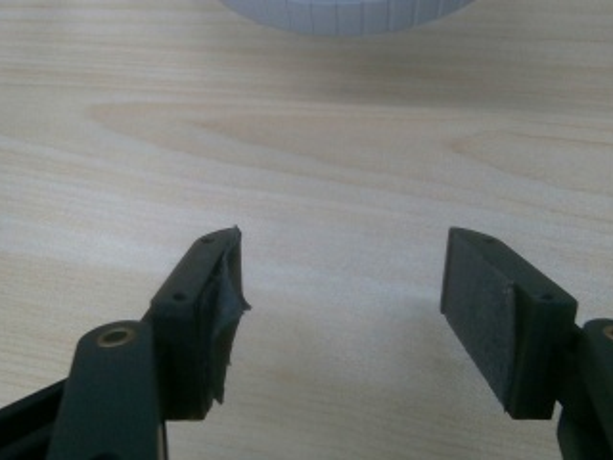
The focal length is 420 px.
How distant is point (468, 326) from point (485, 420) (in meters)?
0.047

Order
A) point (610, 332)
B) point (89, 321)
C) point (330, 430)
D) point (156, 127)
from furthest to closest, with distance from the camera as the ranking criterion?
point (156, 127) > point (89, 321) > point (330, 430) > point (610, 332)

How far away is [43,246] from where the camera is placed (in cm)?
15.4

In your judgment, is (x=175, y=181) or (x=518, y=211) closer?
(x=518, y=211)

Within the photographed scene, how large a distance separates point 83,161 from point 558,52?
0.188 meters

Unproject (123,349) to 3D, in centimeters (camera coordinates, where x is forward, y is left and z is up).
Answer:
(6.3, 2.8, -1.8)

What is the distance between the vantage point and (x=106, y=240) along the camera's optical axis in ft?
0.498

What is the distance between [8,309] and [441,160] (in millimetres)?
162

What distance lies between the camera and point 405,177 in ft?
0.477

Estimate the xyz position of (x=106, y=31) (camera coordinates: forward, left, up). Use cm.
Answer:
(19.0, 9.2, 9.1)

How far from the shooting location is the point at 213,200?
15.2 centimetres

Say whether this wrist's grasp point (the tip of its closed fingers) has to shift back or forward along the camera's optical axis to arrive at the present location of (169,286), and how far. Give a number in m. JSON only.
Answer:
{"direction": "back", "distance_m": 0.039}

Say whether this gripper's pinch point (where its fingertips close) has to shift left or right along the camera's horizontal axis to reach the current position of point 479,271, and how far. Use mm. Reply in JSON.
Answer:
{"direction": "right", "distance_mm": 25}

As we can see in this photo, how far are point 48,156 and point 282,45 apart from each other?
0.349 ft

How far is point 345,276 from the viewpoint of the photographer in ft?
0.445

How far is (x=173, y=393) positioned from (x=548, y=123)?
147mm

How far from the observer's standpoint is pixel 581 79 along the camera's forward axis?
0.150 m

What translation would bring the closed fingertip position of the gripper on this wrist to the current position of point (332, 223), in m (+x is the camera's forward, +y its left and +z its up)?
(0.031, 0.000, 0.009)

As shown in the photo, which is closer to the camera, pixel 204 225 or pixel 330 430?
pixel 330 430

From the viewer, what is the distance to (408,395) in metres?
0.121

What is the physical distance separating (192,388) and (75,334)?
0.091m

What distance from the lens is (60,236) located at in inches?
6.09

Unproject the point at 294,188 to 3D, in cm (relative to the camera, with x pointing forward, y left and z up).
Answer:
(14.9, 0.4, 1.5)

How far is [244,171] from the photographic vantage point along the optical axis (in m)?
0.155

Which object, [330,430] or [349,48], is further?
[349,48]

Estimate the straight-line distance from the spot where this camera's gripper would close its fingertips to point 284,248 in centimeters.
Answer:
3.4

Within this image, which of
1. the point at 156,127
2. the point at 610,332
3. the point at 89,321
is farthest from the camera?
the point at 156,127
